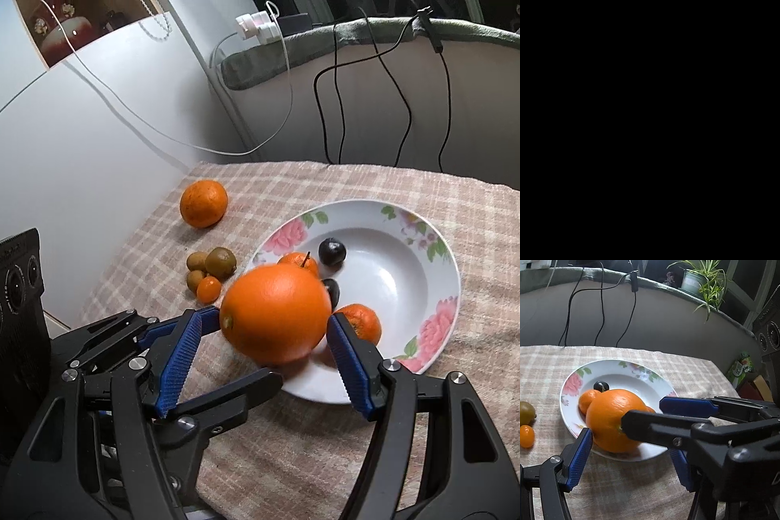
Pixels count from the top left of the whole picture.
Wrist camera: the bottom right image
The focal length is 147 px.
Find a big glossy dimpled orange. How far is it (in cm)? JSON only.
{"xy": [608, 417], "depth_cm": 11.5}
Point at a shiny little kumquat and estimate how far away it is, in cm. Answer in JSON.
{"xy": [525, 436], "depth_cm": 13.5}
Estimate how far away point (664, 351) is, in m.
0.565
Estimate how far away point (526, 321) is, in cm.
34.7
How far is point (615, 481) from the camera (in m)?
0.145
